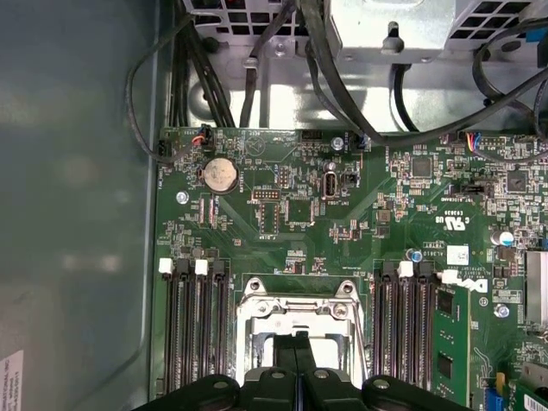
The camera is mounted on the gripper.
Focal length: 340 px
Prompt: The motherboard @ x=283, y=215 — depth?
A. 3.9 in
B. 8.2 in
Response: B

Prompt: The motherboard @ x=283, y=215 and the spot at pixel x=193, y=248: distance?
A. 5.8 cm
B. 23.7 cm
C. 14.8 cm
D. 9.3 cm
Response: A

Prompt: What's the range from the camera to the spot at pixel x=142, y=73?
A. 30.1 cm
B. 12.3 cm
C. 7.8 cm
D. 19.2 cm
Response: D

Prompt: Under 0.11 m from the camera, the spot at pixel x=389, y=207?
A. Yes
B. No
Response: B

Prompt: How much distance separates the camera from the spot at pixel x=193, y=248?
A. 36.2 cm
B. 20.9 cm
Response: B

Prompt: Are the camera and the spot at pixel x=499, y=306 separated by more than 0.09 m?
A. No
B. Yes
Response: B

